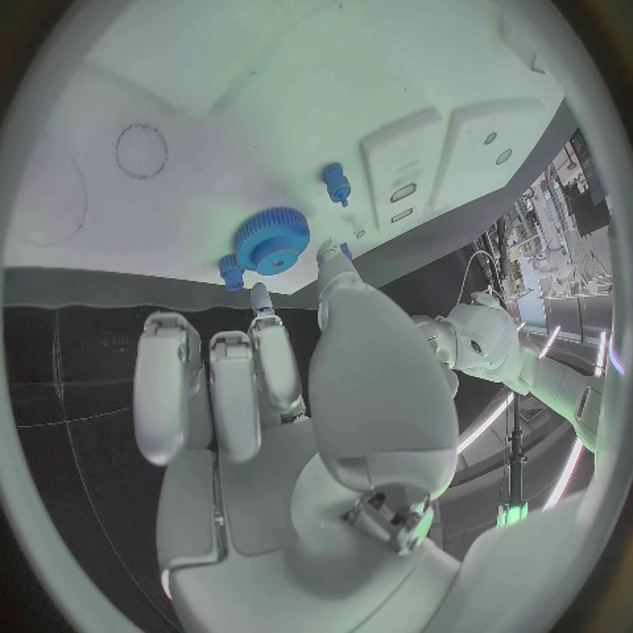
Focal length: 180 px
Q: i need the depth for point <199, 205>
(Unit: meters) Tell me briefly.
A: It's roughly 0.081 metres from the lens.
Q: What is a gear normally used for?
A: A gear is normally used to pass turning motion from one part of a machine to another.
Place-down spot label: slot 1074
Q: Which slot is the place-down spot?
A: The place-down spot is slot 1074.
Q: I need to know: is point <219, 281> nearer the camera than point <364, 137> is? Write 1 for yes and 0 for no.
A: 0
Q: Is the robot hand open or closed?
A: The robot hand is open, with its fingers apart.
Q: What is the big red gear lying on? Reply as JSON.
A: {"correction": "The big gear is blue, not red.", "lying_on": "a white surface"}
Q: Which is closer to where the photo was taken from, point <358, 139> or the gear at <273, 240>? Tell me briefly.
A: Point <358, 139> is in front.
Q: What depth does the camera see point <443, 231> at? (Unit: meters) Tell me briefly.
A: Roughly 0.259 metres from the viewpoint.
